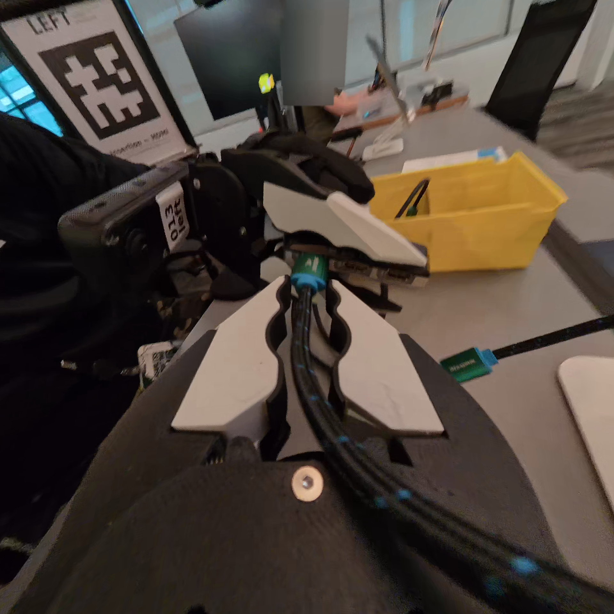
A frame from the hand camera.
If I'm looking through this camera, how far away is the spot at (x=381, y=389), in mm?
73 mm.
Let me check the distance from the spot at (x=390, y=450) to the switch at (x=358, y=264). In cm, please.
10.8 cm.
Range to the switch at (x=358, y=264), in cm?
15.2 cm.
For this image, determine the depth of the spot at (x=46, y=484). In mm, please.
309 mm.
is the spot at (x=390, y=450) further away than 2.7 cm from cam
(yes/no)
Yes.
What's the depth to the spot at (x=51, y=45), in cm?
50.0 cm.
